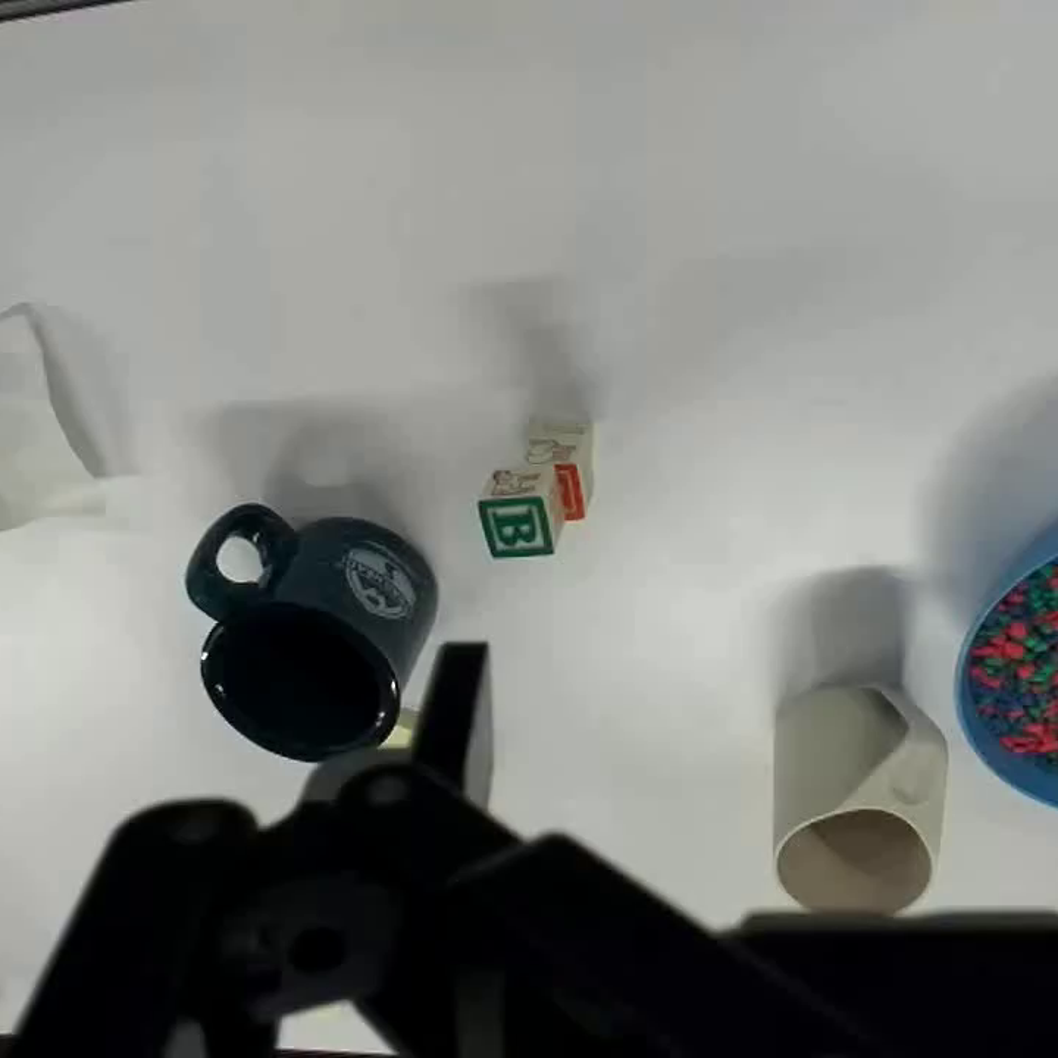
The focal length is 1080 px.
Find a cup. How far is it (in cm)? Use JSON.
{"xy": [318, 637], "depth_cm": 57.2}
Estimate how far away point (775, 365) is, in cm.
51.4
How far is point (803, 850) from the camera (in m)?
0.56
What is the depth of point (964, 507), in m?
0.54
